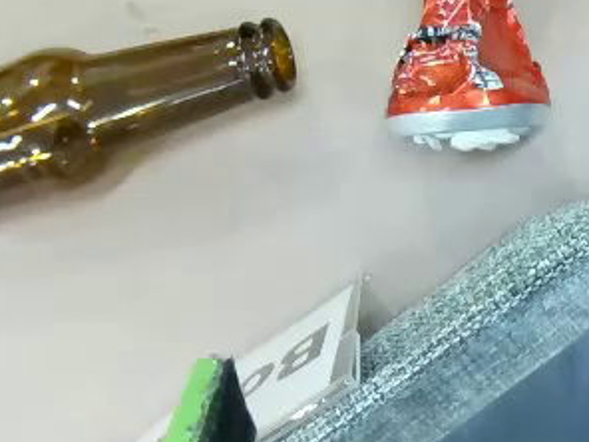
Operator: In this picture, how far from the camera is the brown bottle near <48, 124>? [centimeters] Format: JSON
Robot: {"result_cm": 24.8}
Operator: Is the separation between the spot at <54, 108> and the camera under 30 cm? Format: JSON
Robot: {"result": true}
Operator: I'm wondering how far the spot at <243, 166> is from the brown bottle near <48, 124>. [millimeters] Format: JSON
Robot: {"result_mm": 74}
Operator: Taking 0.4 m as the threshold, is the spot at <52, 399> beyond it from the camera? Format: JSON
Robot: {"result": false}
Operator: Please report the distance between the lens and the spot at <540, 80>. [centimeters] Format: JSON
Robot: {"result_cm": 20.6}
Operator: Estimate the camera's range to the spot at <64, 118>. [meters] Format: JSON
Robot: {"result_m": 0.247}
